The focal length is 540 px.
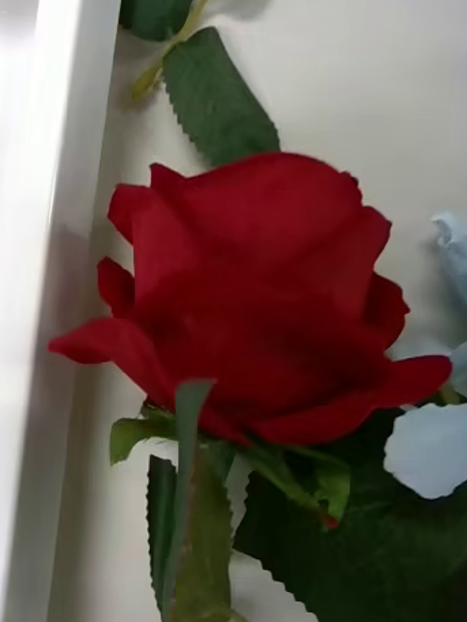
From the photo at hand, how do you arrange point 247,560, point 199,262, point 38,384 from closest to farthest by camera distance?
point 199,262, point 38,384, point 247,560

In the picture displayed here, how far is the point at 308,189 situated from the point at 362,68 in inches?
3.84

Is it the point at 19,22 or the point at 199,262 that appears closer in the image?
the point at 199,262

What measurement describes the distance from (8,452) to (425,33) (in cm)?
18.3

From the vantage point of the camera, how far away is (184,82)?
175mm

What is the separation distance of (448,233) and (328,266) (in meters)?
0.072

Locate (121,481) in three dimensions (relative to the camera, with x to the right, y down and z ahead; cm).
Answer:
(-3.7, 5.6, 17.4)

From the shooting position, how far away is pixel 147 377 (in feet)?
0.357

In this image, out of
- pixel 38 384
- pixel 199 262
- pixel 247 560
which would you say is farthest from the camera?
pixel 247 560

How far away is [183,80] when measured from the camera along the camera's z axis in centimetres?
17.5

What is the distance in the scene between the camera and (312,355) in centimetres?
10.8

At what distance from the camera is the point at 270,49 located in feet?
0.597

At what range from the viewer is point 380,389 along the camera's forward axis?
0.369ft

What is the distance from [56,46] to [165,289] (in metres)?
0.087

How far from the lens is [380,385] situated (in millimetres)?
113

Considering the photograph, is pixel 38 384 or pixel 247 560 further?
pixel 247 560

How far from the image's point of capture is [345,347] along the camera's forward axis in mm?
104

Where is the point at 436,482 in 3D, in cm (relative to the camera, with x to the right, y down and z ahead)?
(3.9, 3.3, 10.2)

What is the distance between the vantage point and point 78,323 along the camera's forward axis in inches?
6.20

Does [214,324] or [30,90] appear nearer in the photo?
[214,324]

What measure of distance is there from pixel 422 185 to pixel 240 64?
0.242ft

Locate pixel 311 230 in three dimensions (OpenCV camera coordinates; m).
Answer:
(0.016, -0.016, 0.108)

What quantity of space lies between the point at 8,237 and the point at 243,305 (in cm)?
7.7
